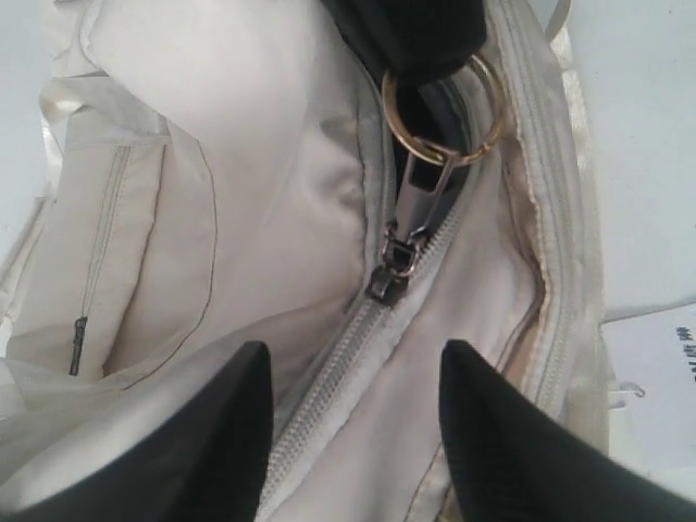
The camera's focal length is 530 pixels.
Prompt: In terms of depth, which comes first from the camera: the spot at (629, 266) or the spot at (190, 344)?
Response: spot at (629, 266)

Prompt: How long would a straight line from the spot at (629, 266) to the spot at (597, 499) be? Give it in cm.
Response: 22.4

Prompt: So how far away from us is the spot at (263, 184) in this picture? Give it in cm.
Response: 31.9

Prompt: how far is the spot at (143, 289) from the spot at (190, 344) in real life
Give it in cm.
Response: 6.8

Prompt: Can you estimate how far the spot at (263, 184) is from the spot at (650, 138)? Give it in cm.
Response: 20.8

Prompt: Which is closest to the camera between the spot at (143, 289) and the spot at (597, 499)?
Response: spot at (597, 499)

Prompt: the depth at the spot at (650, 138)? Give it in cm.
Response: 27.2

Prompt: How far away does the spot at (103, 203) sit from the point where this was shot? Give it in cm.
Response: 39.4

